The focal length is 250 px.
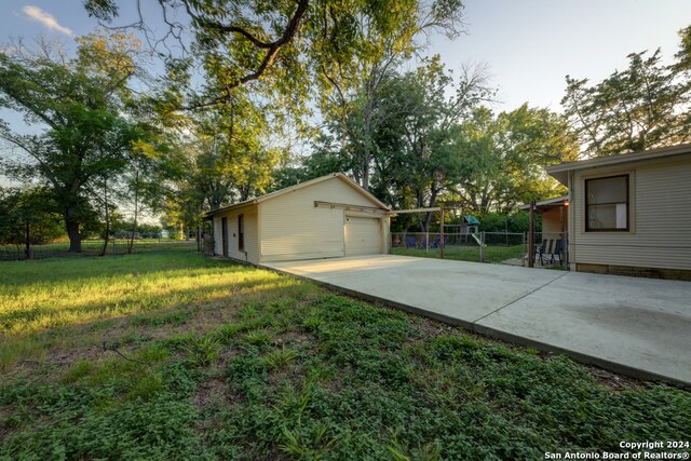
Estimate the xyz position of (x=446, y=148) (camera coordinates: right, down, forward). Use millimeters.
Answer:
(7194, -5847, 17484)

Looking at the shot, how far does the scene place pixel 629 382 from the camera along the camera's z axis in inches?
84.0

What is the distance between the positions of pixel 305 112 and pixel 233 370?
615 centimetres

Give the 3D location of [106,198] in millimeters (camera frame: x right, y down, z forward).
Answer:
(-15419, -2088, 15820)

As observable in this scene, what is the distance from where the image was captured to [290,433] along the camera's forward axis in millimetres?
1604

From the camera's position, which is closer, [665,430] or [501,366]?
[665,430]

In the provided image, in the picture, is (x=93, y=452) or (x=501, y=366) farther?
(x=501, y=366)

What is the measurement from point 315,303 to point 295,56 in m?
5.43

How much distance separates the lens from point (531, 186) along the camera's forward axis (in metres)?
23.0

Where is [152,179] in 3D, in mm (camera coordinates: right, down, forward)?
(-13230, -3484, 16844)

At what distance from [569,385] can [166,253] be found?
770 inches

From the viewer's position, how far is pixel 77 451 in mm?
1477

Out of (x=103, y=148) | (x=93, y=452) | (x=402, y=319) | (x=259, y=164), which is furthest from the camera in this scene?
(x=103, y=148)

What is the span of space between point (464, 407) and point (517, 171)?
2628cm

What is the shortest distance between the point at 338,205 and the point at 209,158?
13.0 m

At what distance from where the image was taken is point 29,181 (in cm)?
1403

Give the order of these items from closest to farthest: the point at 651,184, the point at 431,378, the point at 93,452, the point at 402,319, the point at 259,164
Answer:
the point at 93,452
the point at 431,378
the point at 402,319
the point at 651,184
the point at 259,164

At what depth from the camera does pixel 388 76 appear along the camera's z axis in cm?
1571

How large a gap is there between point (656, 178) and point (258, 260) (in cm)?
1170

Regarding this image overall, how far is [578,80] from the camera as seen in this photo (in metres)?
17.3

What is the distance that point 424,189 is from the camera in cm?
1930

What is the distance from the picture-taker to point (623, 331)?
293cm
